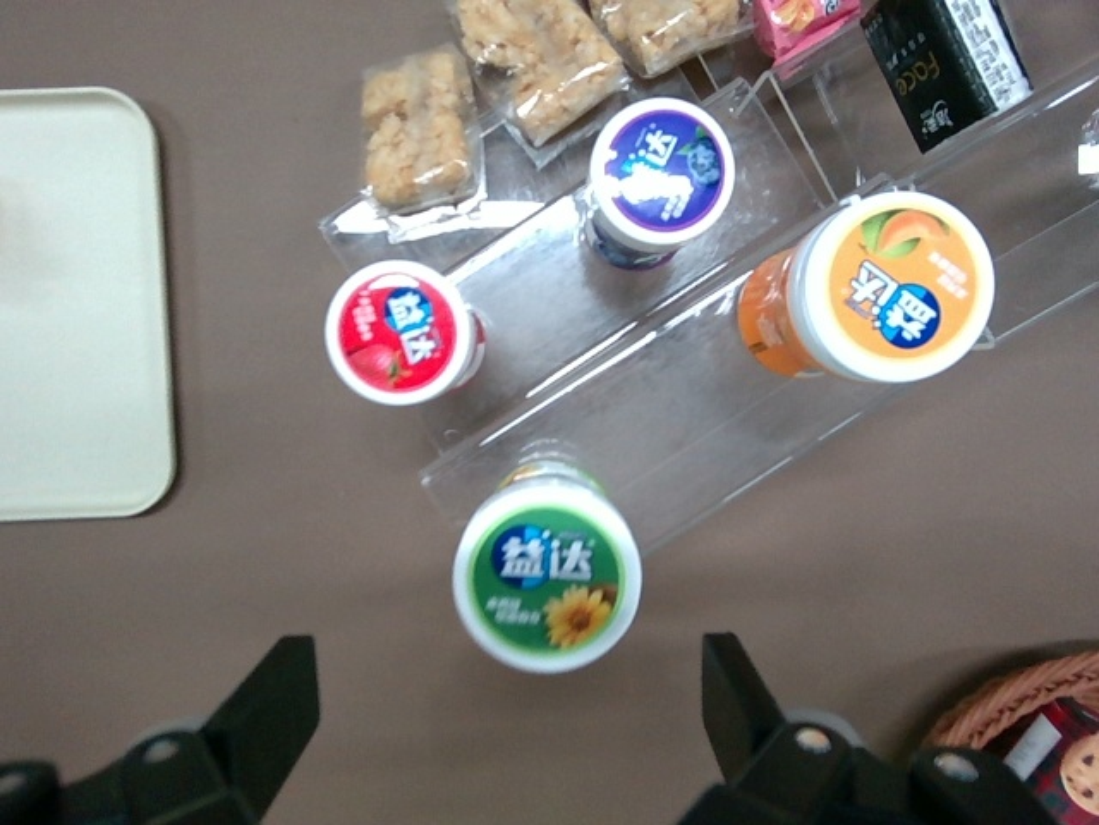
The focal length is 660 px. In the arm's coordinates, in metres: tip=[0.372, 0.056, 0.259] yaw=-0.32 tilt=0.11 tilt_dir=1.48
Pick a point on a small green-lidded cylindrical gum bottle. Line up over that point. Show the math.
Small green-lidded cylindrical gum bottle: pixel (546, 576)
Going straight down, the gripper lands at: (526, 597)
Gap right in the image ≈ 0.006 m
Gap up in the image ≈ 0.006 m
Image right, in the arm's axes = (cos(yaw), sin(yaw)) = (cos(-0.32), sin(-0.32)) = (0.949, -0.315)
Image up, in the arm's axes = (-sin(yaw), cos(yaw)) = (0.315, 0.949)
Move = gap right * image right + gap up * image up = 0.006 * (0.949, -0.315) + 0.006 * (0.315, 0.949) = (0.008, 0.004) m
New position = tip + move = (0.372, 0.056) + (0.008, 0.004) = (0.380, 0.060) m
Length of the move = sqrt(0.008^2 + 0.004^2) = 0.009 m
Lined up before moving (within 0.02 m)? 0.009 < 0.02, so yes
